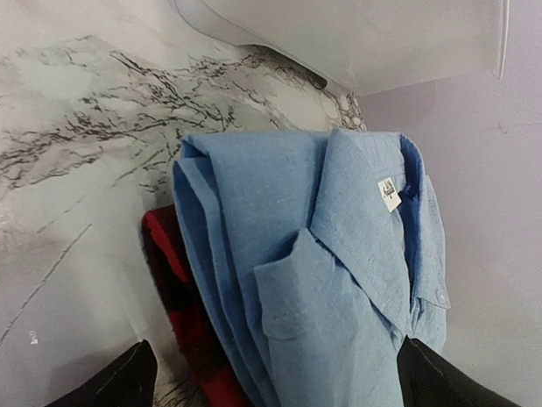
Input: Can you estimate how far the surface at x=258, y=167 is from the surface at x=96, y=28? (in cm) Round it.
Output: 11
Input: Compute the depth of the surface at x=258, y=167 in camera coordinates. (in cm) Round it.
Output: 10
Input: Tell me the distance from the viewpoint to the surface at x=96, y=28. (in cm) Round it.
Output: 11
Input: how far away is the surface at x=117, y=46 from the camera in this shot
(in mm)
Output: 115
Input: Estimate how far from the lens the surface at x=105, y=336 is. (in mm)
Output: 92
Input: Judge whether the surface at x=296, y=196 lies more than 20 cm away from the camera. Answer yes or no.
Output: no
